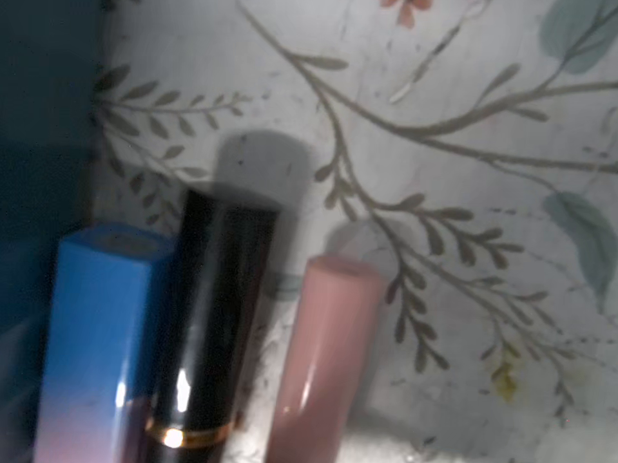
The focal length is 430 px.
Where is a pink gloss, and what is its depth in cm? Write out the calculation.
Location: (321, 357)
Edges: (269, 442), (336, 457)
Size in pixels = √((336 − 269)² + (457 − 442)²) = 69 px
Real size ≈ 1.5 cm
Distance from the camera = focal length × real size / size in pixels = 430 × 1.5 / 69 = 9.3 cm
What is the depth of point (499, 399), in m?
0.10
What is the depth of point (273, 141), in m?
0.10
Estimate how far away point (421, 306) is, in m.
0.10
